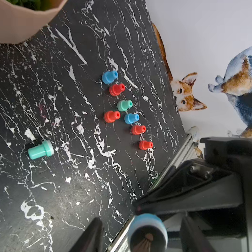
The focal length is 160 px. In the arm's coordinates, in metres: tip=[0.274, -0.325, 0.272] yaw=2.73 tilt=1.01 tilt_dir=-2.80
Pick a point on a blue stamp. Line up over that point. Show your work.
Blue stamp: at (148, 239)
Going straight down, the gripper lands at: (23, 185)
Error right in the picture ≈ 0.014 m
Error up in the picture ≈ -0.014 m
Picture right, in the arm's axes = (cos(yaw), sin(yaw)) = (cos(2.73), sin(2.73)) = (-0.916, 0.400)
Picture up, in the arm's axes = (-sin(yaw), cos(yaw)) = (-0.400, -0.916)
Move = error right * picture right + error up * picture up = 0.014 * (-0.916, 0.400) + (-0.014) * (-0.400, -0.916) = (-0.007, 0.018) m
New position = tip + move = (0.274, -0.325) + (-0.007, 0.018) = (0.267, -0.307) m
Length of the move = sqrt((-0.007)^2 + 0.018^2) = 0.019 m
Lined up before moving (within 0.02 m)? 0.019 < 0.02, so yes
